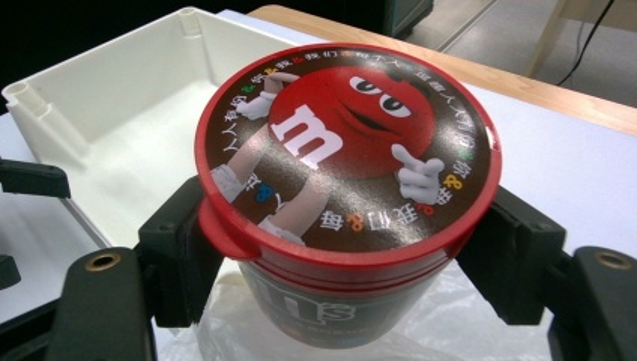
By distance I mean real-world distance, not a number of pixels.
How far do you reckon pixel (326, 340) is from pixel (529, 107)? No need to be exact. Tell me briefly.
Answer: The estimated distance from pixel (529, 107) to pixel (326, 340) is 14 inches.
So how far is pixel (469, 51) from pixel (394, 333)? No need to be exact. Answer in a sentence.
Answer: The actual distance between pixel (469, 51) and pixel (394, 333) is close to 68 inches.
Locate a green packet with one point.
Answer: I don't see any green packet in this image.
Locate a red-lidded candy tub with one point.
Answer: (346, 151)
